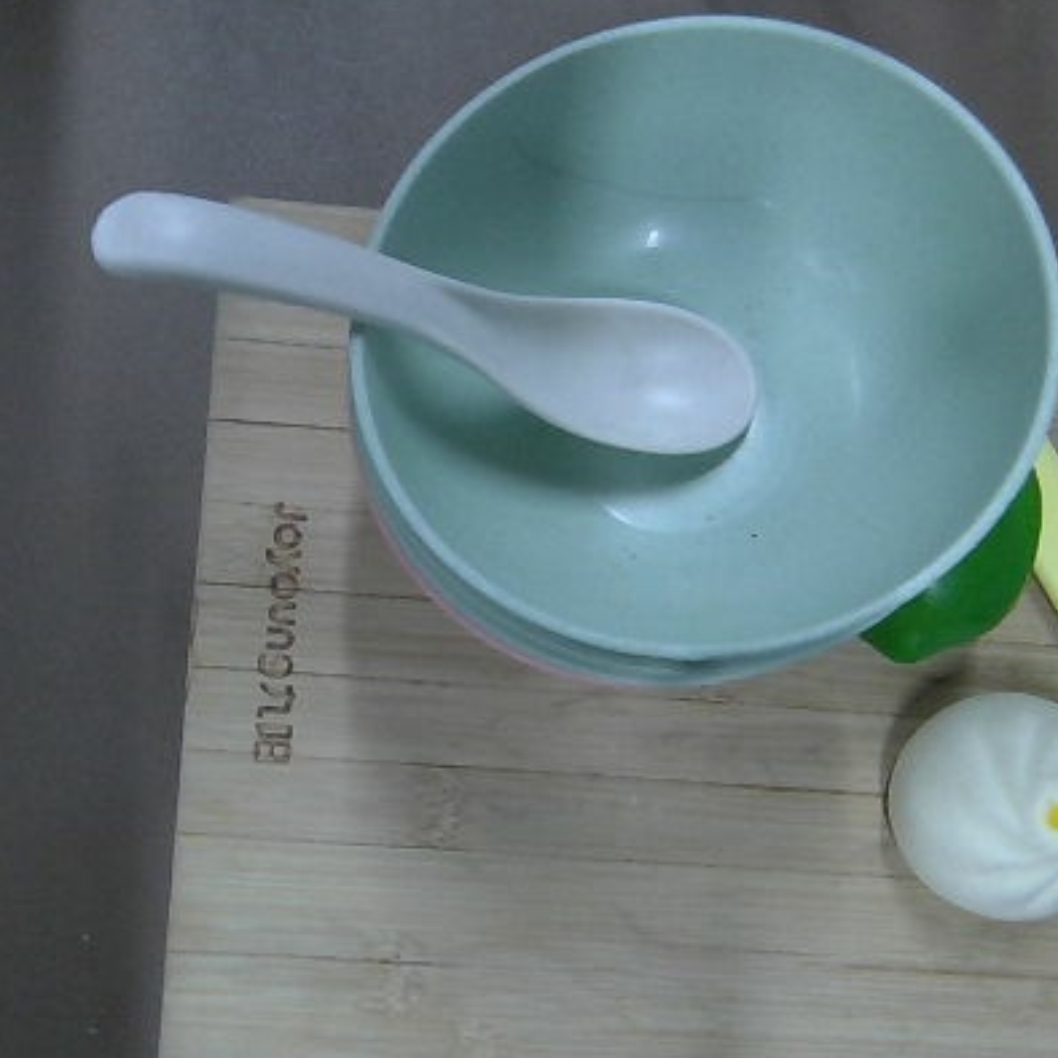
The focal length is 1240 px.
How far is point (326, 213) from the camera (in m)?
0.350
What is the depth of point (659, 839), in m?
0.342
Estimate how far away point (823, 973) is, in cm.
34.4
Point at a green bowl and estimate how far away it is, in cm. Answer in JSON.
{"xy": [884, 315], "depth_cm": 27.4}
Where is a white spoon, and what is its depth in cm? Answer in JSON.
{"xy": [428, 304], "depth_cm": 25.6}
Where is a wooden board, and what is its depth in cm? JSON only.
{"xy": [616, 879], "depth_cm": 34.1}
